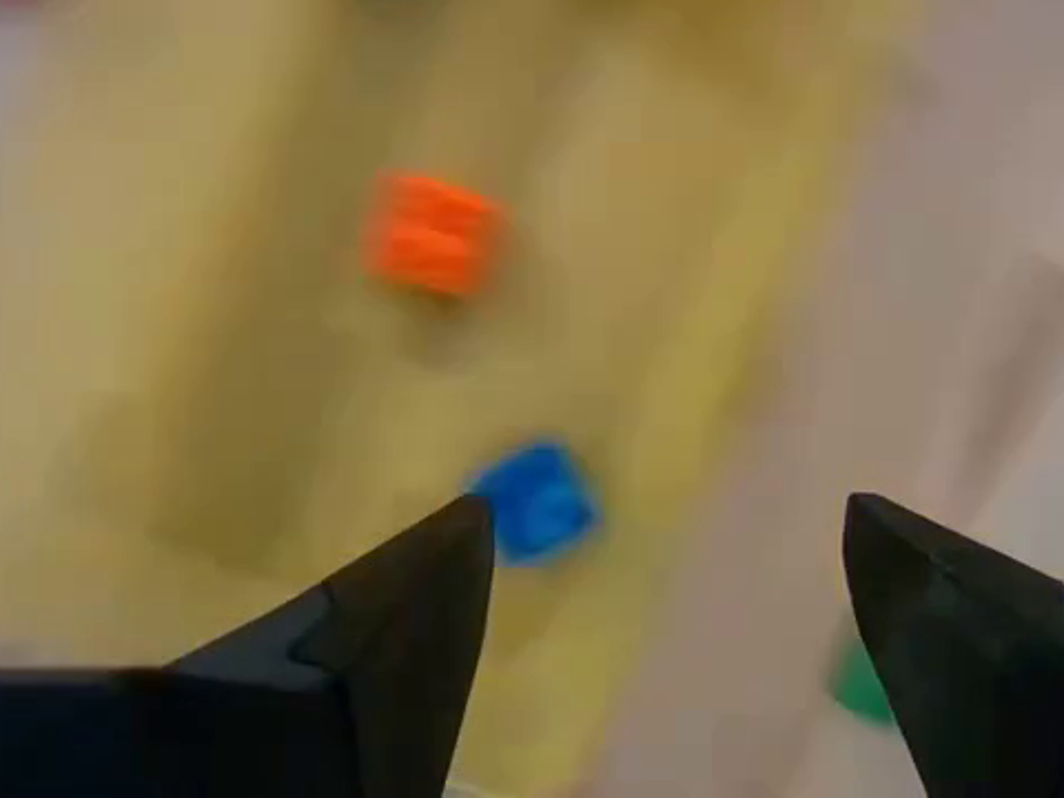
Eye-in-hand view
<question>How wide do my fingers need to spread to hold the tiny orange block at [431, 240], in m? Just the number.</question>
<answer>0.03</answer>
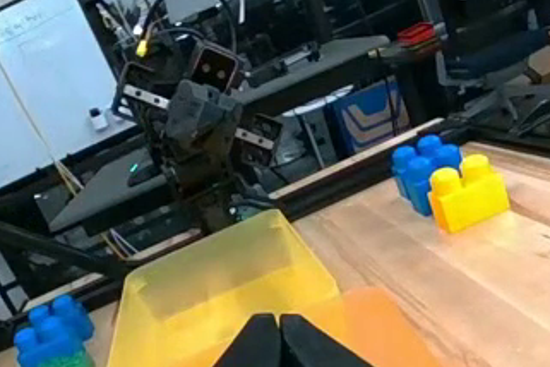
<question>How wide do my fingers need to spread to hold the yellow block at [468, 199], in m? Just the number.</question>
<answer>0.07</answer>
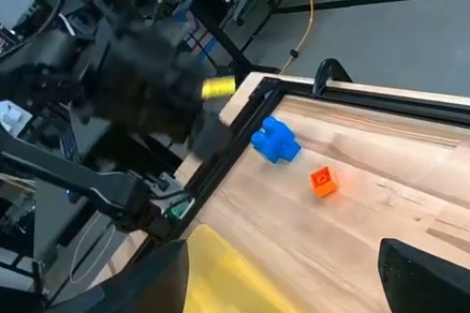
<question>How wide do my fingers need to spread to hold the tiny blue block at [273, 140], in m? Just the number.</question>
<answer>0.07</answer>
